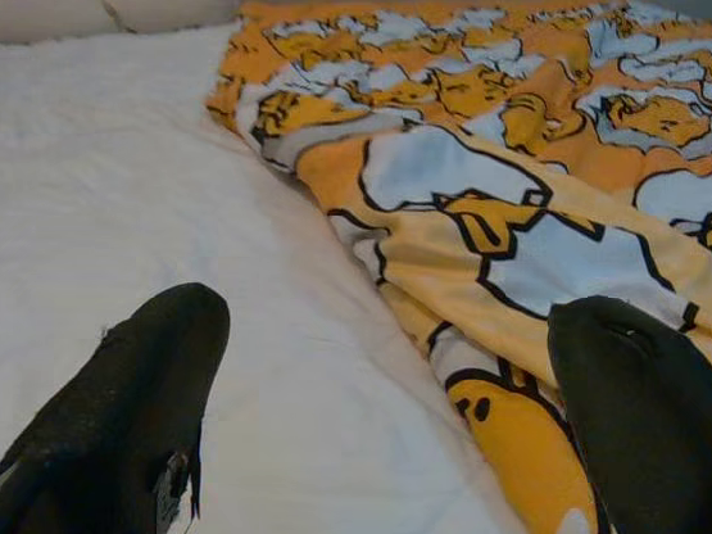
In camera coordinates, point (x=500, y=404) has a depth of 27cm.
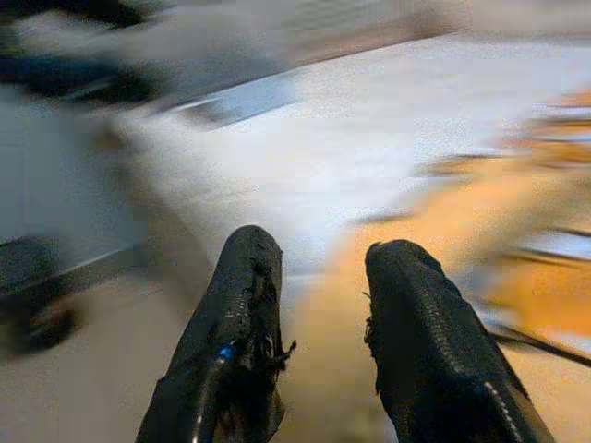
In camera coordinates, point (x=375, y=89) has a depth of 81cm.
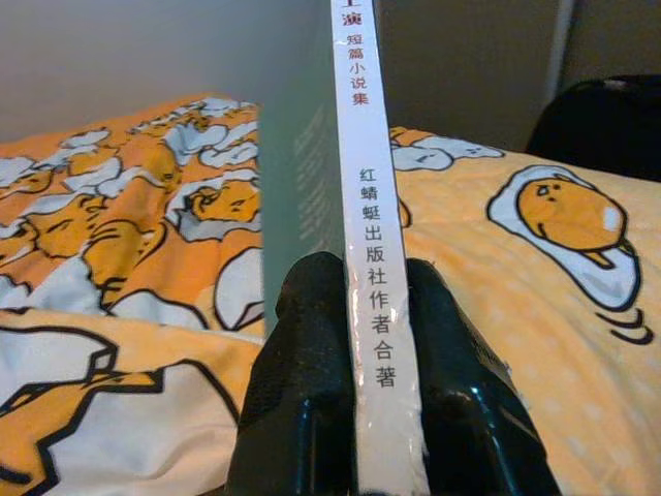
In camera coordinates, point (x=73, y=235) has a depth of 54cm.
